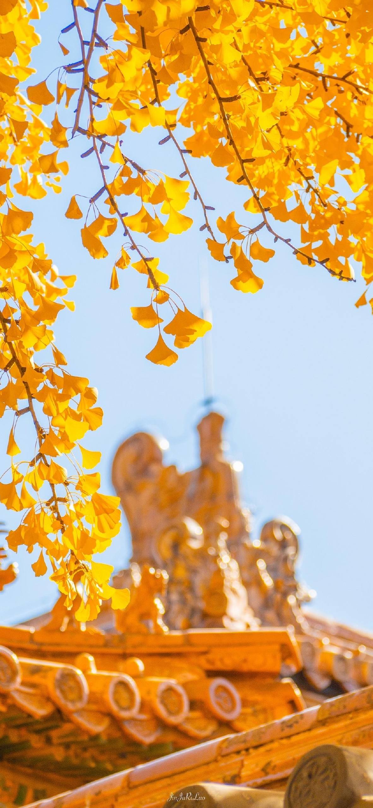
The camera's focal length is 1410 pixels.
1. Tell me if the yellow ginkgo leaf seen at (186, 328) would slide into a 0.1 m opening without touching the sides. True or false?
true
